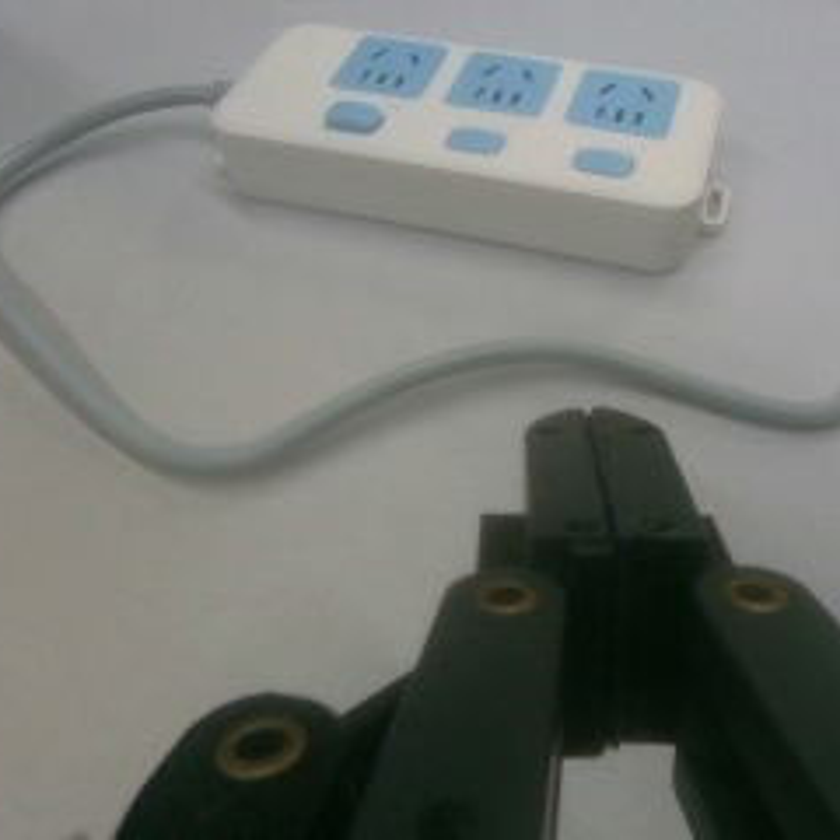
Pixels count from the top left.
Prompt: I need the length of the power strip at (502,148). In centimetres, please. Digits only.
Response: 16

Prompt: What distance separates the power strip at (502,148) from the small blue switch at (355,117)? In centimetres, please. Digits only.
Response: 5

